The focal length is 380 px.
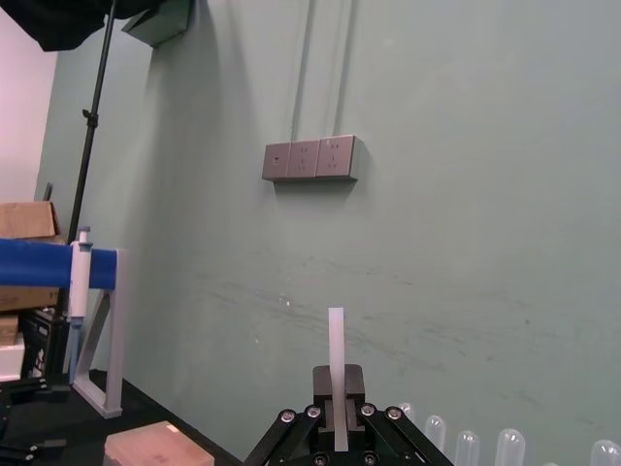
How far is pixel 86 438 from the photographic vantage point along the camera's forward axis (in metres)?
0.570

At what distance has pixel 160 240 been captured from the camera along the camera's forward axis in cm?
131.5

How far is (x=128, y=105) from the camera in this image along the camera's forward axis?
1611mm

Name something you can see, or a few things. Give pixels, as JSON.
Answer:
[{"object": "rod", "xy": [337, 360]}]

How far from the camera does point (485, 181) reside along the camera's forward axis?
0.656m

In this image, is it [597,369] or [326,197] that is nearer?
[597,369]

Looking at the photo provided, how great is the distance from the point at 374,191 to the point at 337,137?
15.0cm

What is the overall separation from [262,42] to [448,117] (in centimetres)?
64.7

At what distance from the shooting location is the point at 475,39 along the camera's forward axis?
69.5 cm

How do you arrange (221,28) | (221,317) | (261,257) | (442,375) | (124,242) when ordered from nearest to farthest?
1. (442,375)
2. (261,257)
3. (221,317)
4. (221,28)
5. (124,242)

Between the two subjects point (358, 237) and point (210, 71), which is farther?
point (210, 71)

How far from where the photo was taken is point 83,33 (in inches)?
51.02

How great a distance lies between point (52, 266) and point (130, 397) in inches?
11.54

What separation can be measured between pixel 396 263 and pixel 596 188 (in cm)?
34.0

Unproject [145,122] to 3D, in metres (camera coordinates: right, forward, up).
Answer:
(-0.666, 1.494, 0.458)

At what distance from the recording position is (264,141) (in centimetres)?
103.3

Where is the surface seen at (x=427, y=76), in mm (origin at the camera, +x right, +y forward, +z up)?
(223, 750, 322)

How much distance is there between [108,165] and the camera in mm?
1670
